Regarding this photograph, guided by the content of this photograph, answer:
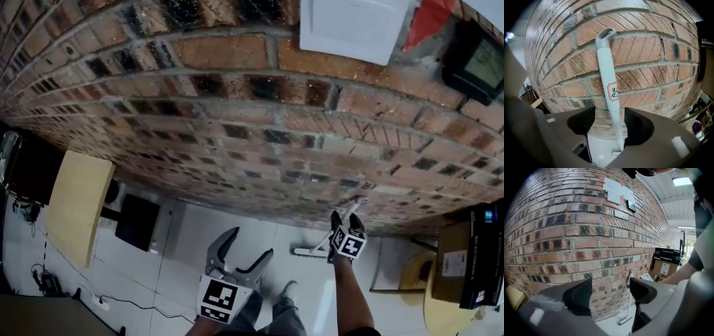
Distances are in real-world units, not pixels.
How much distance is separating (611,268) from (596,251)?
0.459ft

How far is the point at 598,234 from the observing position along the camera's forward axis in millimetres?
233

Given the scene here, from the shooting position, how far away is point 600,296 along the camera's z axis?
1.013ft

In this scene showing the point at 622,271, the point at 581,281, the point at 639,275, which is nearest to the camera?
the point at 581,281

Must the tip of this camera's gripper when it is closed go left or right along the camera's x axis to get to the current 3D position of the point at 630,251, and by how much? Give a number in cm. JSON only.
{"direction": "right", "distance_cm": 13.9}

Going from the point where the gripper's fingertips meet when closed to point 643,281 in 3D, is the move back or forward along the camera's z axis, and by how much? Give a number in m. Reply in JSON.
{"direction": "back", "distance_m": 0.047}

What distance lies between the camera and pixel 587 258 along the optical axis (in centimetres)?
23.1

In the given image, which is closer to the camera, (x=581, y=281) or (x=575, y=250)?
(x=581, y=281)

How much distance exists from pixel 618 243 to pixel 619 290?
1.306 ft

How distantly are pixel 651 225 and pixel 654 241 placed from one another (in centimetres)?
23.5

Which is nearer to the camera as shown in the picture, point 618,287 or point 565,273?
point 565,273

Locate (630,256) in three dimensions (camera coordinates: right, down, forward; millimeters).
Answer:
(148, 26, 355)

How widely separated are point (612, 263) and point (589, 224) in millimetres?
248

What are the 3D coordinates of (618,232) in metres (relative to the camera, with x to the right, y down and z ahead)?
(0.047, -0.124, 0.277)

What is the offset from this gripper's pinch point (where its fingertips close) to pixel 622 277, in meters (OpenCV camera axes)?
(0.088, 0.137, 0.253)

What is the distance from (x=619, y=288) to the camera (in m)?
0.376

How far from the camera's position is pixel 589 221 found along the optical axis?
0.666 feet

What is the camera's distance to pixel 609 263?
0.945 ft

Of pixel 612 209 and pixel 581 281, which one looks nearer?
pixel 581 281

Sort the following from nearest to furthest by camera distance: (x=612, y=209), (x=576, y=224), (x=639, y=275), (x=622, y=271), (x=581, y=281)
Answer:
(x=581, y=281)
(x=576, y=224)
(x=612, y=209)
(x=622, y=271)
(x=639, y=275)

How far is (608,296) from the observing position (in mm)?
341

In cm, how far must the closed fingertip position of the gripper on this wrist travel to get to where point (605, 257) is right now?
16.8

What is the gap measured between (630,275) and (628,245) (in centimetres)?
25.5

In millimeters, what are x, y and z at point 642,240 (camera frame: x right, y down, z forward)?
(290, -119, 394)

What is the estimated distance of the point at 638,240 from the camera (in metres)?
0.370

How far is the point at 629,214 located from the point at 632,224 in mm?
76

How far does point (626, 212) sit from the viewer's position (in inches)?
10.90
